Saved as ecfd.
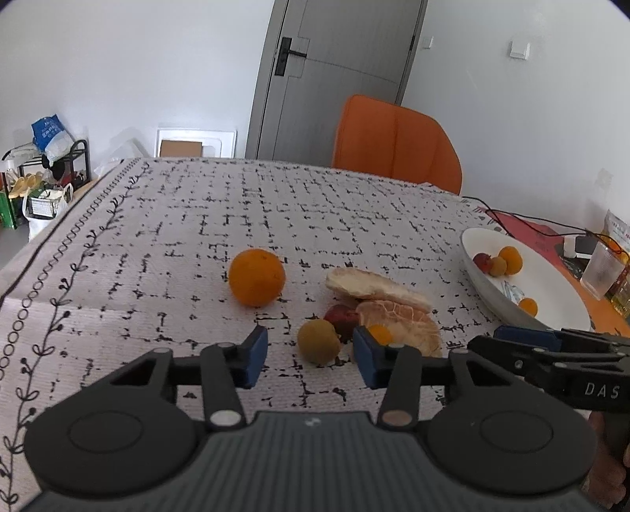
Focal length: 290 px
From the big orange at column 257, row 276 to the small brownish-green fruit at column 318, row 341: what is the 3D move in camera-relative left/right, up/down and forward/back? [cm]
4 centimeters right, then 4 centimeters down, then 2 centimeters back
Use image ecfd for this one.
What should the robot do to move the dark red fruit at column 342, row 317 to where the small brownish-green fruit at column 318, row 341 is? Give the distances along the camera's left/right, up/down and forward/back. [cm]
2 centimeters left, then 1 centimeter down, then 2 centimeters back
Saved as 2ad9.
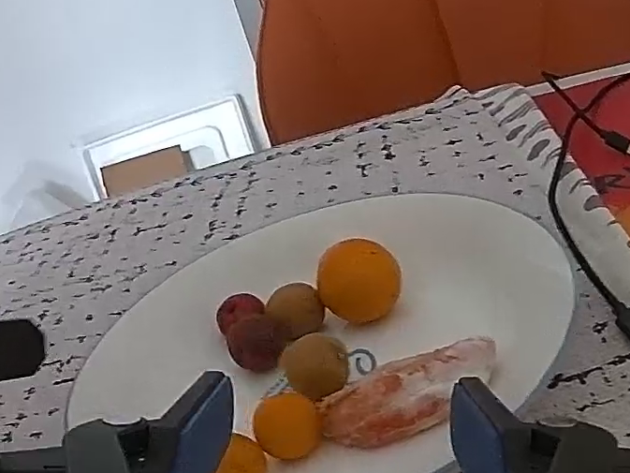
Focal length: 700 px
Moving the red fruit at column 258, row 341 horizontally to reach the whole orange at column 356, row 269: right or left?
Right
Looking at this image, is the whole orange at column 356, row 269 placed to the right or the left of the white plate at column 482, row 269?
Left
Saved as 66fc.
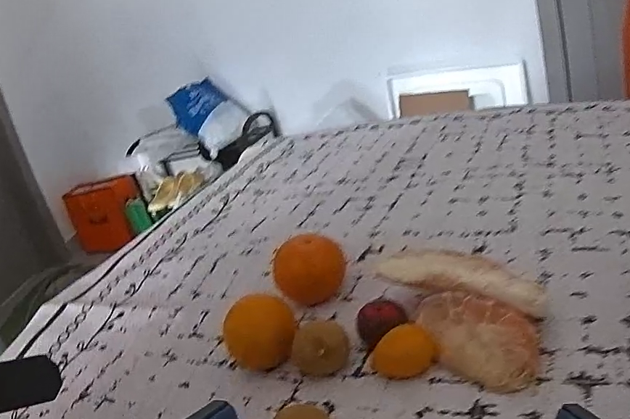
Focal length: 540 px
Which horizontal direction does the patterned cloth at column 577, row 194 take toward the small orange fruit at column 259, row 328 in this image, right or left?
Left
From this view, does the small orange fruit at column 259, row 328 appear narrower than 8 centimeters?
Yes
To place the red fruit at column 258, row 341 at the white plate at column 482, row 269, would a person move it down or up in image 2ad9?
Up
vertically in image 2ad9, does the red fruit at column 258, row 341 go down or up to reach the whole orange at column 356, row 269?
Up
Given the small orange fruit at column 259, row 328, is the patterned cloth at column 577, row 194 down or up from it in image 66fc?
Up
